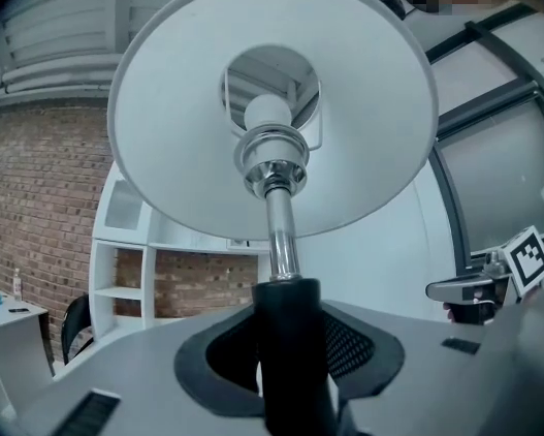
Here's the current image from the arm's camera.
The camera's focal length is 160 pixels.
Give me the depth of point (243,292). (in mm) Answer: 1087 millimeters.
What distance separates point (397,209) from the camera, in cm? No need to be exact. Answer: 61 centimeters.
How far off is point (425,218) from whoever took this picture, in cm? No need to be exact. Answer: 49 centimeters.
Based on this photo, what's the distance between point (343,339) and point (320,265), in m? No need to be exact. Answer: 1.03 meters.
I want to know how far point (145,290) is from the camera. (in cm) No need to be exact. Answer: 59 centimeters.
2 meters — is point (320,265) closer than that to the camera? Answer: Yes.
